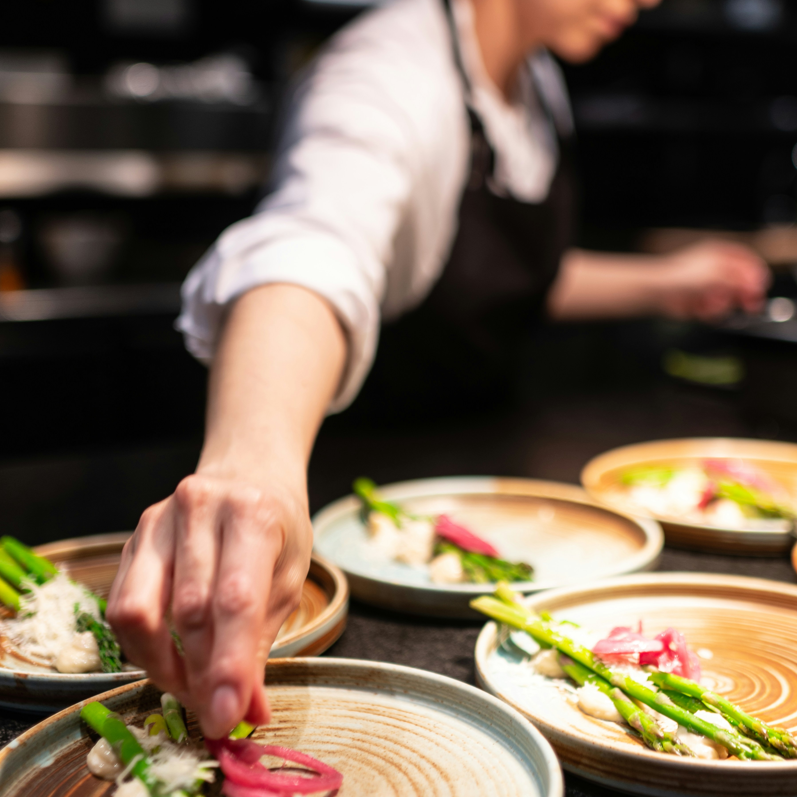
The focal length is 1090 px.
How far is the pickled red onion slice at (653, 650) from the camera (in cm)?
83.9
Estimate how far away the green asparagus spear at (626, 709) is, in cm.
75.1
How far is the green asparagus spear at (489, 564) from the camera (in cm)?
104.7
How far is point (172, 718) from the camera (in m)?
0.721
